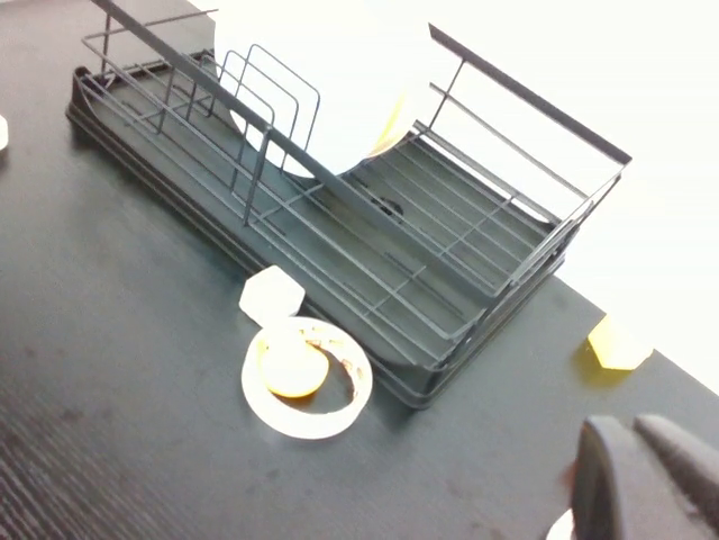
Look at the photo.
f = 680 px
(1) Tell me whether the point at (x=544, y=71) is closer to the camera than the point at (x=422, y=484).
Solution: no
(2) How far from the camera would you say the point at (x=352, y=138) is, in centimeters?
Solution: about 62.1cm
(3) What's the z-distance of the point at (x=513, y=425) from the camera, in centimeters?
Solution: about 54.4cm
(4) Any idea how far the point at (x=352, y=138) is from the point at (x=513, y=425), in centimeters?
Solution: about 28.8cm
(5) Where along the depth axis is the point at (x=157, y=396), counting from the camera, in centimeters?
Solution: about 45.3cm
